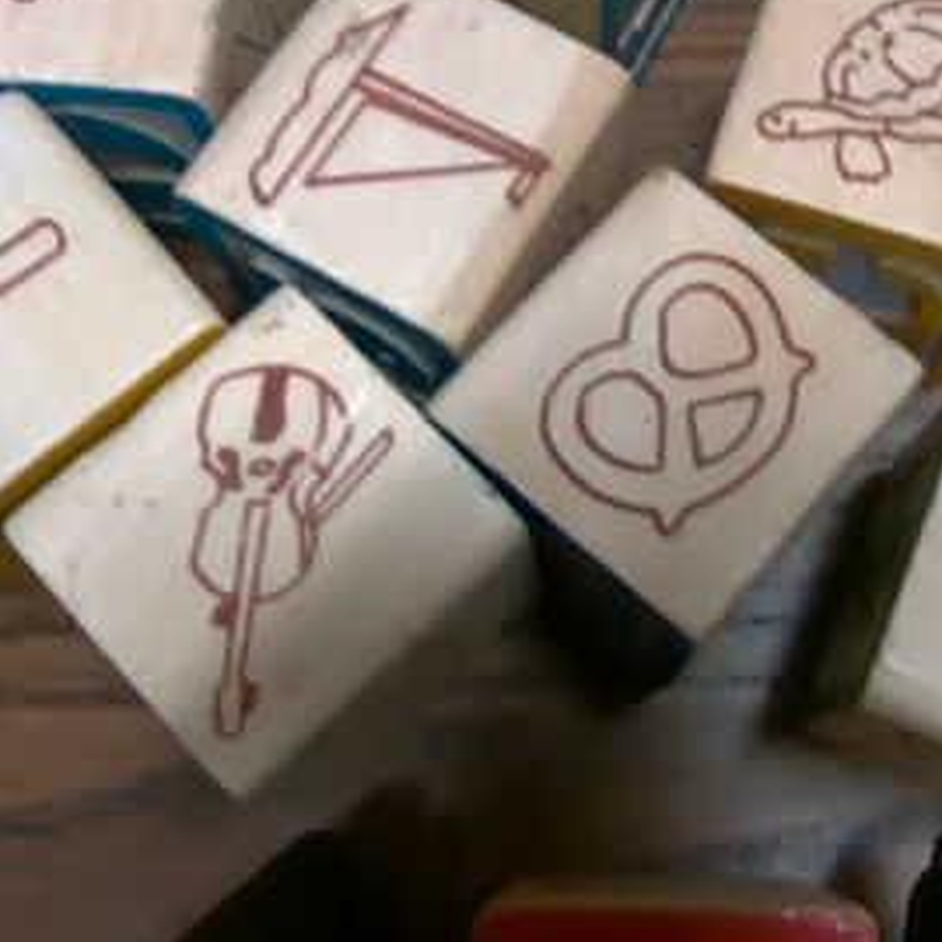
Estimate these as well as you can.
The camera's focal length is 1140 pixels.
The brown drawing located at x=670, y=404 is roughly 1.6 cm across.
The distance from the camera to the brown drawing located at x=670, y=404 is 9.2 cm.
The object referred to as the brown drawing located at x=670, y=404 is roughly 2.2 cm long.
